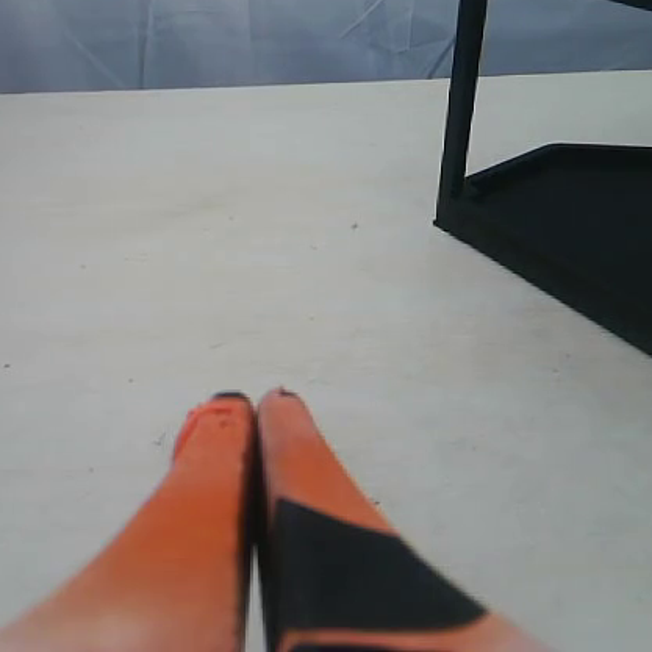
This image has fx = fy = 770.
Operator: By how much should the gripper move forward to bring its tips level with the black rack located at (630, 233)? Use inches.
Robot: 14in
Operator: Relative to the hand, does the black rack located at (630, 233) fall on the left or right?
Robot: Right
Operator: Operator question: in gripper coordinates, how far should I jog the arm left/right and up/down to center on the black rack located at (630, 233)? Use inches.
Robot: 9in to the right and 4in down
